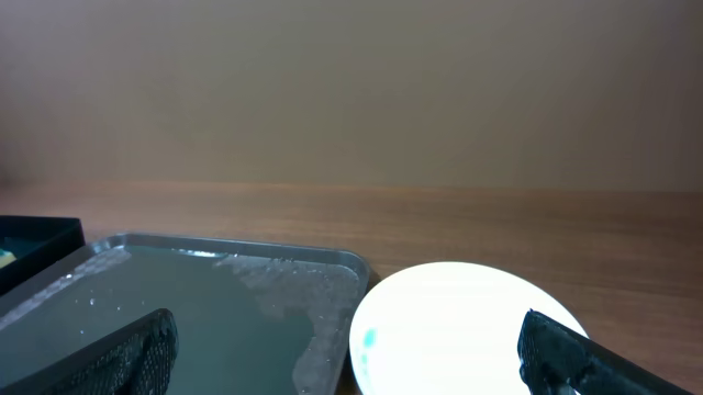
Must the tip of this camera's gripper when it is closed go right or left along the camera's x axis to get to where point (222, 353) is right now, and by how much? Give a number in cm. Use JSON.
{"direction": "left", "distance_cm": 11.4}

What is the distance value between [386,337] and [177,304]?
0.756 ft

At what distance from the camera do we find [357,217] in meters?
0.542

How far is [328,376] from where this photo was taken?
29.2 centimetres

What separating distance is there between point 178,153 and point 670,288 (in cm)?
76.6

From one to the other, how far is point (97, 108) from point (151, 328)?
2.576ft

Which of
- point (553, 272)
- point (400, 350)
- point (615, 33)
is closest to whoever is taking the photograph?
point (400, 350)

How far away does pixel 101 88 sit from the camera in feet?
2.207

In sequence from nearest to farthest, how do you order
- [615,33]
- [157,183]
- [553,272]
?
1. [553,272]
2. [615,33]
3. [157,183]

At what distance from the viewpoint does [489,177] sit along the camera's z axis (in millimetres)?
594

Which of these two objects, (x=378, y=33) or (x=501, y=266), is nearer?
(x=501, y=266)

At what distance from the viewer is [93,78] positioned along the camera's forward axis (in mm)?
666

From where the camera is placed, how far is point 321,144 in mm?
630

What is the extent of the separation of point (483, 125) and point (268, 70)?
0.360 m

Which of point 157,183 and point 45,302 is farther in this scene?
point 157,183

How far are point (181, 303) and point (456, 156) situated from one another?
45.2 cm

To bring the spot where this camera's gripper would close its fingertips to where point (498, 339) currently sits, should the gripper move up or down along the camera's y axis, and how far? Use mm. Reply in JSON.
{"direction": "down", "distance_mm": 91}

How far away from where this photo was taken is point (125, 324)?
0.364m

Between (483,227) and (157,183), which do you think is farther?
(157,183)

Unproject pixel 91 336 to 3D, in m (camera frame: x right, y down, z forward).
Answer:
(-0.256, 0.140, 0.351)

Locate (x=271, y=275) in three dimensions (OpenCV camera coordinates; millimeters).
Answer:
(-90, 94, 420)

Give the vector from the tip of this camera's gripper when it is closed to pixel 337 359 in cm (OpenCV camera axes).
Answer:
(-0.9, 10.6, 21.2)

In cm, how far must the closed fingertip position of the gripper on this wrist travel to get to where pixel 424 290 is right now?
27.4

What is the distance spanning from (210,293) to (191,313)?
32mm

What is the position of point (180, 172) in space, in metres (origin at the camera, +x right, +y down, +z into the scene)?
(-0.340, -0.048, 0.722)

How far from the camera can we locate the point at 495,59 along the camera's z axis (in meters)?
0.514

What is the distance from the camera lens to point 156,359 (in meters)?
0.085
